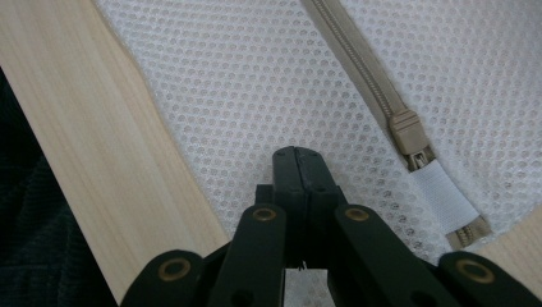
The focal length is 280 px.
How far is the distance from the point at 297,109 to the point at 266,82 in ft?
0.055

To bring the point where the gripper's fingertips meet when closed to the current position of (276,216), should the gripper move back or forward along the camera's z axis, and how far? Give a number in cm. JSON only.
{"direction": "back", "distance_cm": 4.2}

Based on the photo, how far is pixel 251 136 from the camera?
11.3cm

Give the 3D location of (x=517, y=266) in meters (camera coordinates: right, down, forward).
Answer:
(0.090, 0.041, 0.101)

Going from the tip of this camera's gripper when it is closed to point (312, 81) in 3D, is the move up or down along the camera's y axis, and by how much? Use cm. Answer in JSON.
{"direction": "up", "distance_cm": 3.8}

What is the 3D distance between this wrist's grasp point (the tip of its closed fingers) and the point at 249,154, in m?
0.019

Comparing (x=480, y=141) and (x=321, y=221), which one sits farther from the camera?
(x=480, y=141)

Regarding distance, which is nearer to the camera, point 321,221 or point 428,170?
point 321,221

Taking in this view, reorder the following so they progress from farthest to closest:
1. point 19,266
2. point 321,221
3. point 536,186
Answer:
point 19,266
point 536,186
point 321,221

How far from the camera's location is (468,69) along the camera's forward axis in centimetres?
10.7

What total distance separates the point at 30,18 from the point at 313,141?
14.0 centimetres

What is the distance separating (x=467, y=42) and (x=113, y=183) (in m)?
0.155

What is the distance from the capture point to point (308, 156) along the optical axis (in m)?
0.092

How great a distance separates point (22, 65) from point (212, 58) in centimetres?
8.9

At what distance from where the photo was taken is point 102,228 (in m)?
0.117

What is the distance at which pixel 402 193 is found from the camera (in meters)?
0.097

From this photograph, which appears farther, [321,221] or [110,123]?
[110,123]

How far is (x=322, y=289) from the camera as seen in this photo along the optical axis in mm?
92

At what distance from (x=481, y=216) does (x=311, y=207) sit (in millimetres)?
74

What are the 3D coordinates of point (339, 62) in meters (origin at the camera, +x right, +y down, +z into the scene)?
(0.028, -0.037, 0.111)

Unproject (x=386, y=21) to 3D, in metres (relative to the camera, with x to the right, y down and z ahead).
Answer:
(0.047, -0.053, 0.111)

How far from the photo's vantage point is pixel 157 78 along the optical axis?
11.8 centimetres

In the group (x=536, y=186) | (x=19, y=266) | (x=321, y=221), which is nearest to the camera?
(x=321, y=221)

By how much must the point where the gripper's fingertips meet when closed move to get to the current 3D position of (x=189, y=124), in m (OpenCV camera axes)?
(-0.042, -0.020, 0.002)

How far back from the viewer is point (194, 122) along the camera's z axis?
4.50 inches

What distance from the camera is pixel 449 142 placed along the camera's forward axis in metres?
0.106

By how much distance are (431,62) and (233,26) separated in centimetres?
8.1
